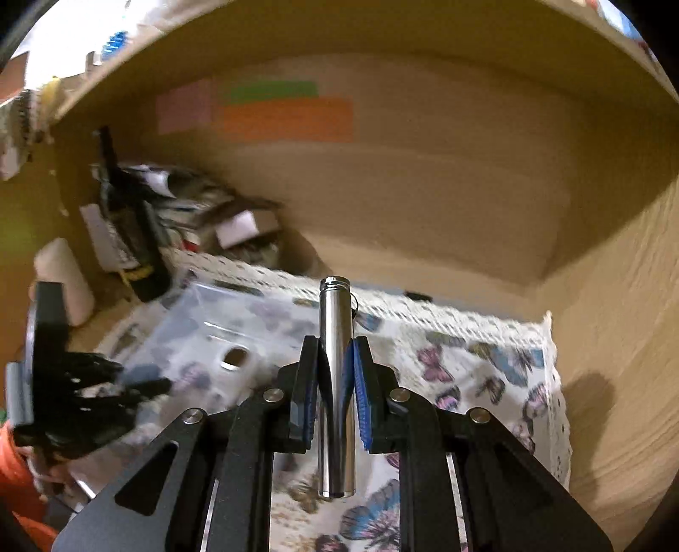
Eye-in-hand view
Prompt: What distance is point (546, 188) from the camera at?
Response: 0.241 m.

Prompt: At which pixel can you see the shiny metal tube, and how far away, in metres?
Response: (335, 322), 0.117 m

